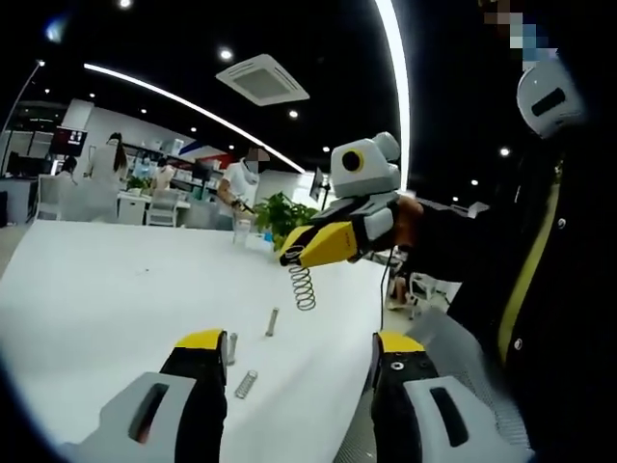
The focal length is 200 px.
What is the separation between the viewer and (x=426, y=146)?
114.02 inches

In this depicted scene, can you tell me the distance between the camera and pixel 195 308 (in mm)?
382

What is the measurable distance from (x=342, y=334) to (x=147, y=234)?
91.4 cm

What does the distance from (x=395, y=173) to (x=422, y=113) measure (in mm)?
2951

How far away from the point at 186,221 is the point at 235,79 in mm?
2099

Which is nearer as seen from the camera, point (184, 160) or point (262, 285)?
point (262, 285)

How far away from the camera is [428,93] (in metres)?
1.654

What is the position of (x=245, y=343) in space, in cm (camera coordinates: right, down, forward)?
(-10.9, 19.3, 32.9)

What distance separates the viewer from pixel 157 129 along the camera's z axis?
11.871 ft

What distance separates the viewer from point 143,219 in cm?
217.6

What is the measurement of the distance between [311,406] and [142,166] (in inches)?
204.76

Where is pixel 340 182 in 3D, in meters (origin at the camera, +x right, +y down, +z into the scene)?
(0.043, -0.067, 0.235)

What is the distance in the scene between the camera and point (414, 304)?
310.2 centimetres

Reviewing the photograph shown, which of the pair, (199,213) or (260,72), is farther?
(199,213)

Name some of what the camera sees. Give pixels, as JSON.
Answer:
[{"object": "spring", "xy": [304, 287]}]

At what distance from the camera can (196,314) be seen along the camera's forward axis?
1.179 feet

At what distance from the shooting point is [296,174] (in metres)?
5.851

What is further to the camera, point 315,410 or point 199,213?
point 199,213
